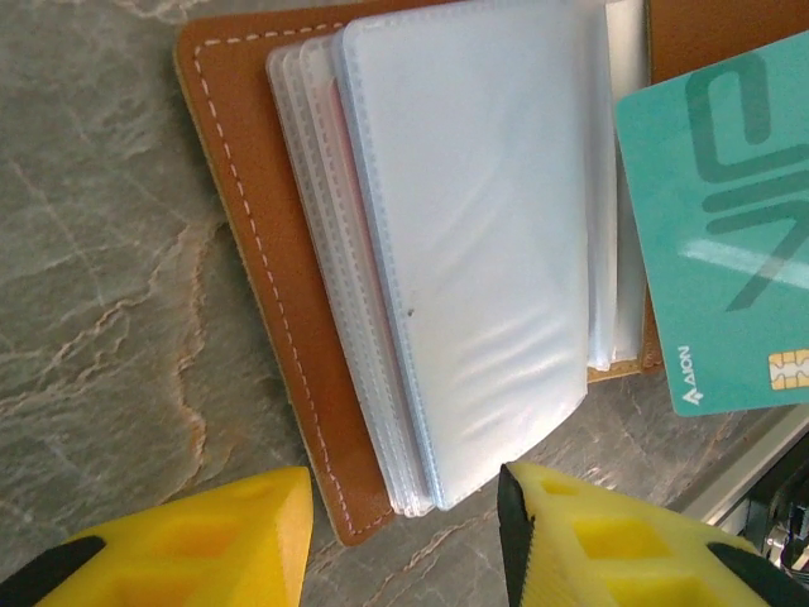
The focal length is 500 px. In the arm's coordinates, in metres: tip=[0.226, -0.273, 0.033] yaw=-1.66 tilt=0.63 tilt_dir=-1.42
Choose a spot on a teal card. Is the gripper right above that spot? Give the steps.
Teal card: at (721, 228)
Where the gripper would land: (380, 466)
Gap right in the image ≈ 0.077 m
Gap up in the image ≈ 0.043 m
Image right, in the arm's axes = (cos(yaw), sin(yaw)) = (cos(-1.66), sin(-1.66)) = (-0.089, -0.996)
Image up, in the arm's axes = (-sin(yaw), cos(yaw)) = (0.996, -0.089)
Move = gap right × image right + gap up × image up = 0.077 × (-0.089, -0.996) + 0.043 × (0.996, -0.089) = (0.036, -0.081) m
Goal = tip + move = (0.226, -0.273) + (0.036, -0.081) = (0.262, -0.354) m
Distance to move = √(0.036² + (-0.081)²) = 0.089 m
Lined up (within 0.02 m)? 0.089 ≥ 0.02, so no
